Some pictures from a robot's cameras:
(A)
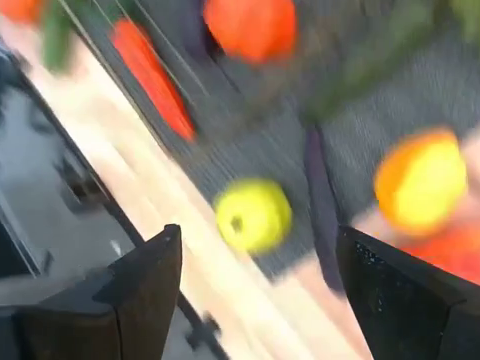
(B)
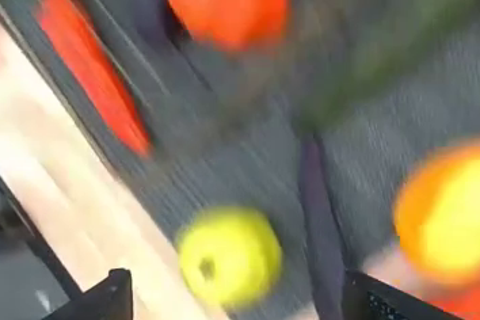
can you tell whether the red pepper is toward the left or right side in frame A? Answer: left
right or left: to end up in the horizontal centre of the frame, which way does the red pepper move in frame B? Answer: right
